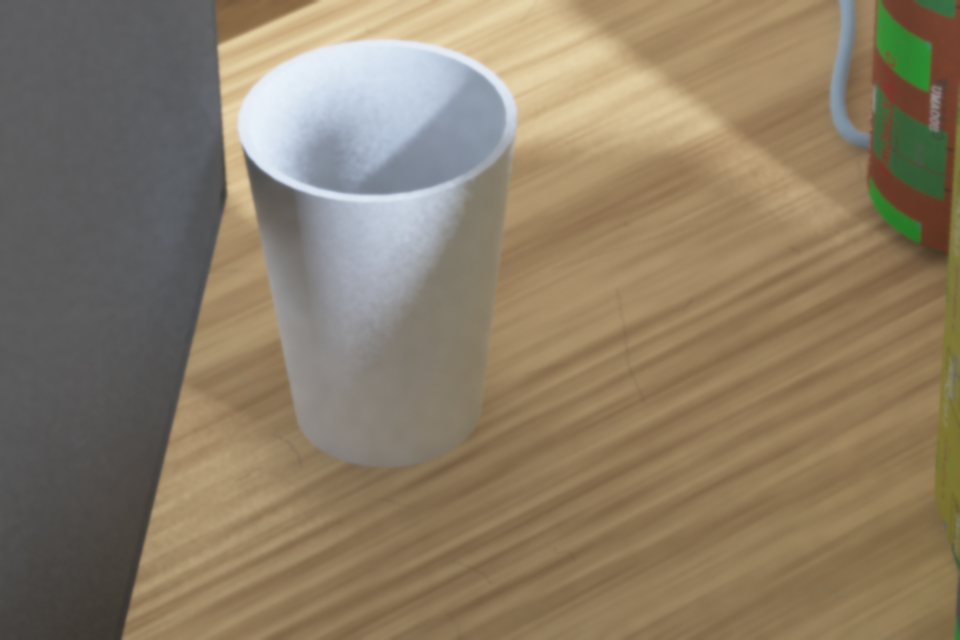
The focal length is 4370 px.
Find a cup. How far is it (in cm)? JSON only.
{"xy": [382, 261], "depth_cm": 127.3}
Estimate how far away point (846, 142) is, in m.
1.463
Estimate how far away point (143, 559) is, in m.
1.302
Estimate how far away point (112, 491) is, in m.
1.121
